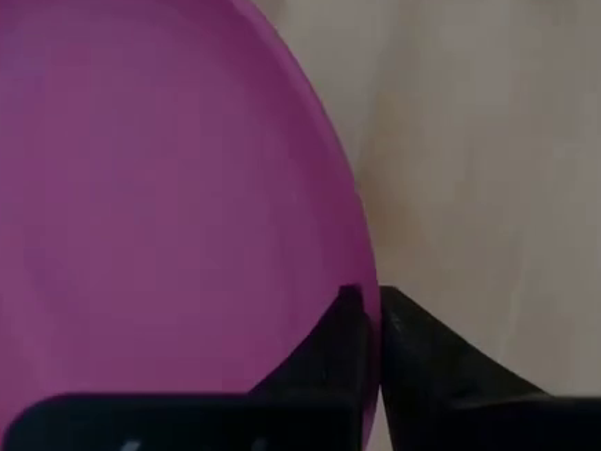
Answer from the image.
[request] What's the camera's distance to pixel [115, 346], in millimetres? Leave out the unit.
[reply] 154
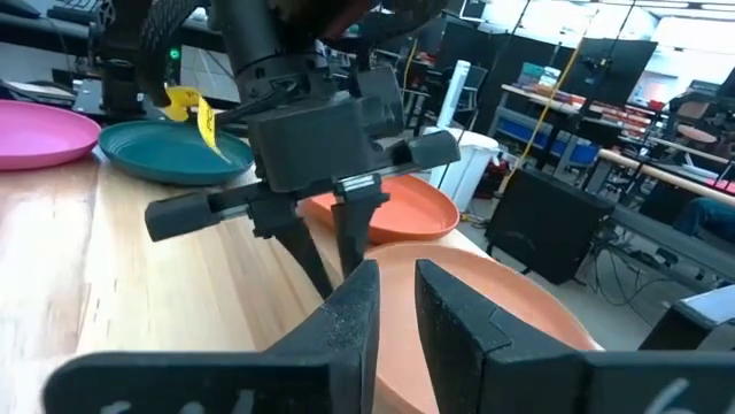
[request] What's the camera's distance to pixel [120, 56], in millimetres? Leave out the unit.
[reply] 553
